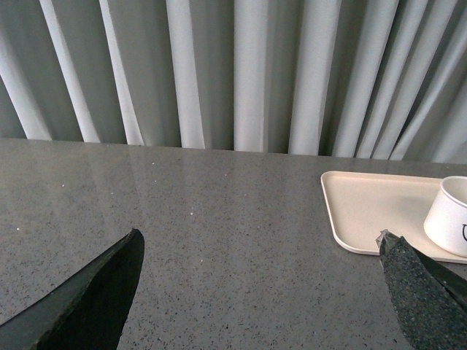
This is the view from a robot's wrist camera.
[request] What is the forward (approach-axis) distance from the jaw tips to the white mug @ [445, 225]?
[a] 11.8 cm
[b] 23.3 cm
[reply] [b]
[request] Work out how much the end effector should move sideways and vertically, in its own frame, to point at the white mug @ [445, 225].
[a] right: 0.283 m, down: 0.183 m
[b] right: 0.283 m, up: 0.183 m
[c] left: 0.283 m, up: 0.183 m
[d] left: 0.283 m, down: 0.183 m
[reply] [a]
